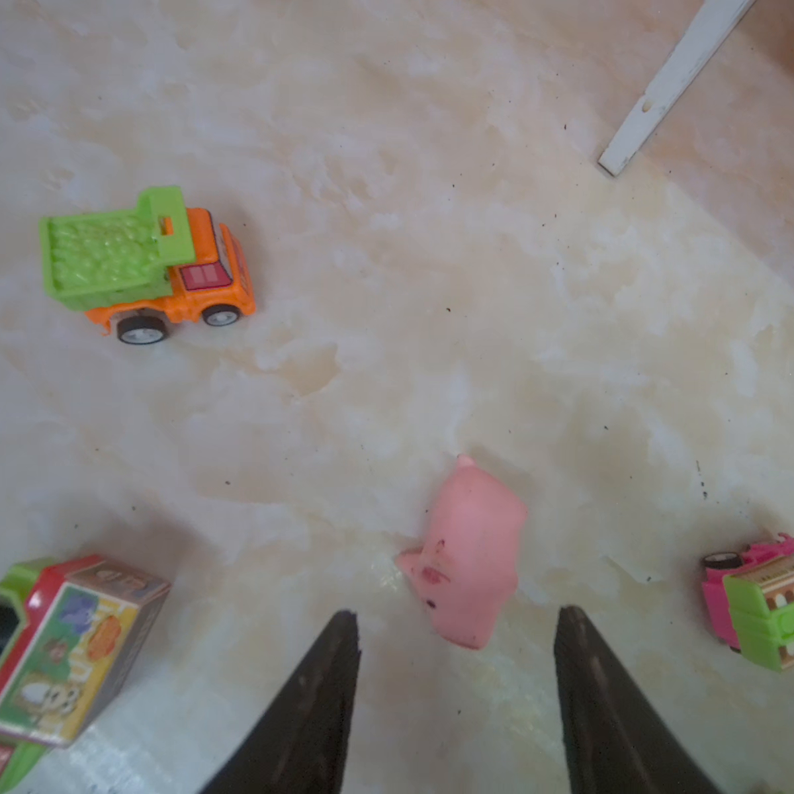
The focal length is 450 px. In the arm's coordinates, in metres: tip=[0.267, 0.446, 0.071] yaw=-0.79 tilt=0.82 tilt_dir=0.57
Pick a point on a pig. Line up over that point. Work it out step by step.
Pig: pixel (468, 557)
Spot straight below the gripper: (424, 607)
Gap right in the picture ≈ 0.012 m
Gap up in the picture ≈ 0.012 m
Picture right, in the arm's axes = (cos(yaw), sin(yaw)) = (cos(-0.79), sin(-0.79)) = (0.704, -0.710)
Picture up, in the arm's axes = (-sin(yaw), cos(yaw)) = (0.710, 0.704)
Move = gap right × picture right + gap up × picture up = 0.012 × (0.704, -0.710) + 0.012 × (0.710, 0.704) = (0.017, 0.000) m
Goal = tip + move = (0.267, 0.446) + (0.017, 0.000) = (0.284, 0.446) m
Distance to move = √(0.017² + 0.000²) = 0.017 m
Lined up before moving (within 0.02 m)? 0.017 < 0.02, so yes
